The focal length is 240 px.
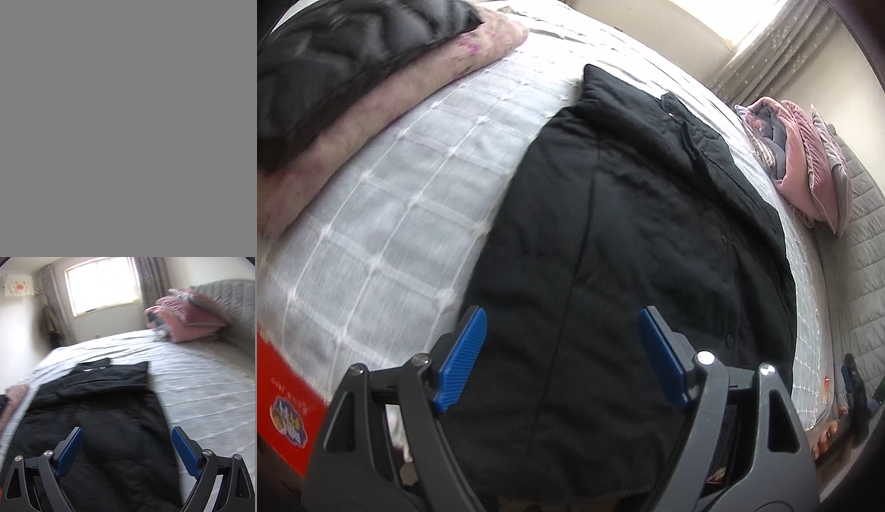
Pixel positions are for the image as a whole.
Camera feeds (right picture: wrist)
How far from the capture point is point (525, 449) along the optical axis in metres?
0.129

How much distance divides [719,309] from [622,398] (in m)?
0.181

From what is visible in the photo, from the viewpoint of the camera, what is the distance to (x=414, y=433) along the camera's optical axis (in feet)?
0.135

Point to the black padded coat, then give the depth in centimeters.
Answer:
(629, 244), 24.1 centimeters

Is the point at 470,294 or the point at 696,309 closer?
the point at 470,294

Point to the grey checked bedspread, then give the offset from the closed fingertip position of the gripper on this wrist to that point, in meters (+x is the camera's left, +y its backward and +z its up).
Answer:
(387,221), offset (0.154, -0.043, 0.060)

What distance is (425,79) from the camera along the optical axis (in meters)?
0.220

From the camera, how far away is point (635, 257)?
237 millimetres

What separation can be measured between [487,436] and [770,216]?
619 mm

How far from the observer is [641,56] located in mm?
731

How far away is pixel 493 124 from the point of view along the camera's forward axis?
26.5 cm

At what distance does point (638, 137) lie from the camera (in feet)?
0.982

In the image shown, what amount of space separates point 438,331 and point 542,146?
0.678 feet

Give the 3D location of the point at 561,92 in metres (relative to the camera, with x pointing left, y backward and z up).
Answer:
(0.002, -0.351, 0.264)

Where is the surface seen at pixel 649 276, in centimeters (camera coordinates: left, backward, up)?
(-8.8, -23.5, -2.6)

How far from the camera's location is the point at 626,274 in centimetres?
22.3

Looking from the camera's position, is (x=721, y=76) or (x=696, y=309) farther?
(x=721, y=76)

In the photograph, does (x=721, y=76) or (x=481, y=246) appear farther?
(x=721, y=76)

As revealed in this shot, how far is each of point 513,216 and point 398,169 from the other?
0.134 metres
